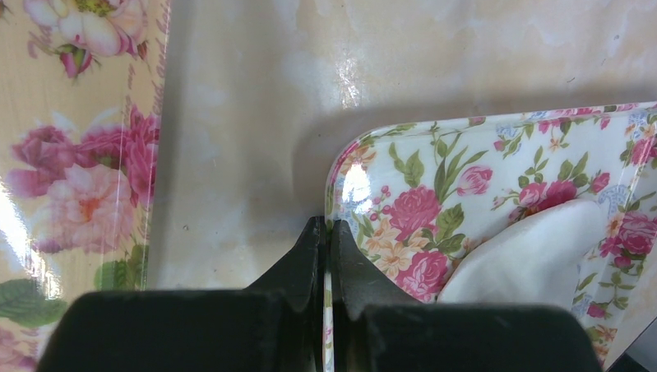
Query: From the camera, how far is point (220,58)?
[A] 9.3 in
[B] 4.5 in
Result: [B]
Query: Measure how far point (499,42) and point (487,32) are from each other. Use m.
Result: 0.008 m
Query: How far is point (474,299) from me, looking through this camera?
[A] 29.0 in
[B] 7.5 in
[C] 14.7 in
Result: [B]
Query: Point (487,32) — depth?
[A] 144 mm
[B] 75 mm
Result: [A]
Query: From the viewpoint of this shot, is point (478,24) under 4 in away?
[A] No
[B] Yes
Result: [A]
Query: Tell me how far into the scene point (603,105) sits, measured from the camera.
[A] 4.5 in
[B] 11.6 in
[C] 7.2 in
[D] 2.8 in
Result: [C]
